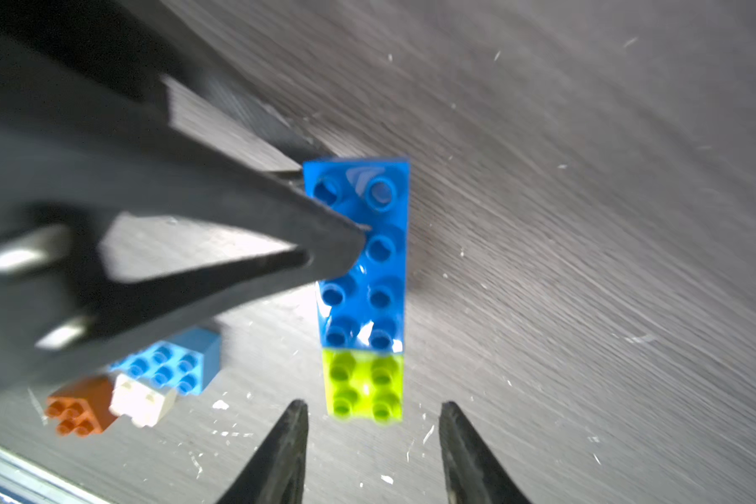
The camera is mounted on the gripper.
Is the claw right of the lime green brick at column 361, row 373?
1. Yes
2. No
1
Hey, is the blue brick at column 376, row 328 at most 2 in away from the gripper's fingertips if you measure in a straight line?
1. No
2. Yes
2
